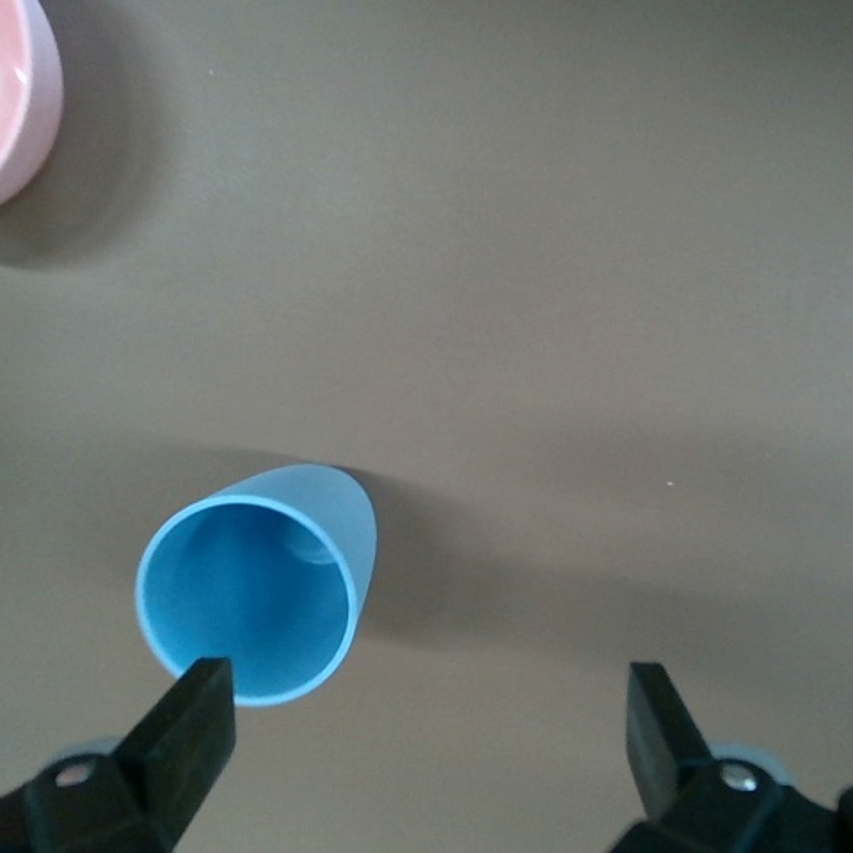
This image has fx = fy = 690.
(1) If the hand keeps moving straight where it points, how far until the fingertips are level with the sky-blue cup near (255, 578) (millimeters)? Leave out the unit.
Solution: 148
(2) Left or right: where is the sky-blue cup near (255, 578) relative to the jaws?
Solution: left
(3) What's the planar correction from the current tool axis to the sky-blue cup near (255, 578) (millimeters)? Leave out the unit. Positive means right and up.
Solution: [-92, -26]
